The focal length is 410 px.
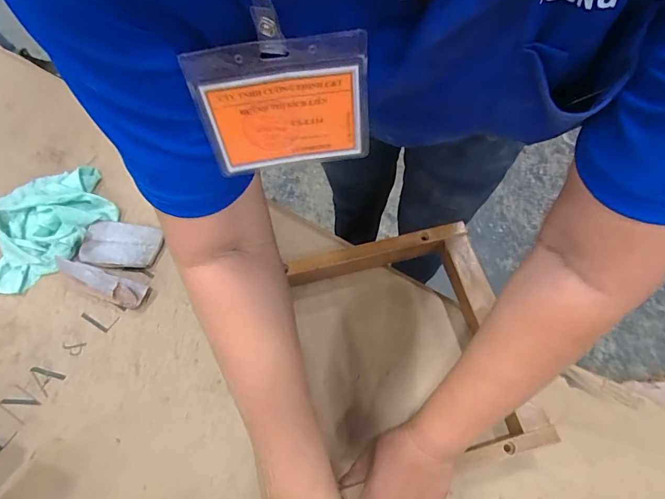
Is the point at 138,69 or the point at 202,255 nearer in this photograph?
the point at 138,69

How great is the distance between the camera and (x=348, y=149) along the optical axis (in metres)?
0.28

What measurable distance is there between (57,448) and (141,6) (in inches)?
19.76

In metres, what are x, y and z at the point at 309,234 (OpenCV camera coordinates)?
(-0.033, -0.021, 0.596)

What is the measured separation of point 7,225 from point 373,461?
1.892ft

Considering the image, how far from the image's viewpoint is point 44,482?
1.529 ft

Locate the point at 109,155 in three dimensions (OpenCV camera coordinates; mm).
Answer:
(-345, -145, 654)

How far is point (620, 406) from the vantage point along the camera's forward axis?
1.627 feet

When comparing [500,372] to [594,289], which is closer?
[594,289]

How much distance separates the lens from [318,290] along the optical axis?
56.4cm

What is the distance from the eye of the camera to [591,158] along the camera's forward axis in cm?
23.9

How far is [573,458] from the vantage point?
1.550 feet

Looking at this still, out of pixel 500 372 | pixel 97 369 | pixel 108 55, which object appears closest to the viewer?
pixel 108 55

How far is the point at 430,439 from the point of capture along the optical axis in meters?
0.38

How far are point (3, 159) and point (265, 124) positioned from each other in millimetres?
607

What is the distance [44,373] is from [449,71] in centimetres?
57.0

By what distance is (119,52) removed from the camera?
21.4 centimetres

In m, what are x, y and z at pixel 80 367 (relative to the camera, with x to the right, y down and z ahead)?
(-0.316, 0.149, 0.522)

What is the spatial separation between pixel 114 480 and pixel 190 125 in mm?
431

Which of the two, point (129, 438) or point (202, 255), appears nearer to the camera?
point (202, 255)

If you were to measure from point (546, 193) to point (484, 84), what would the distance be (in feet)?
4.46

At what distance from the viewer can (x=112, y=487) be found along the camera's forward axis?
0.46m

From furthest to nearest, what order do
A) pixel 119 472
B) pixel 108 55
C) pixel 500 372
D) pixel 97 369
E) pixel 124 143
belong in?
pixel 97 369 → pixel 119 472 → pixel 500 372 → pixel 124 143 → pixel 108 55
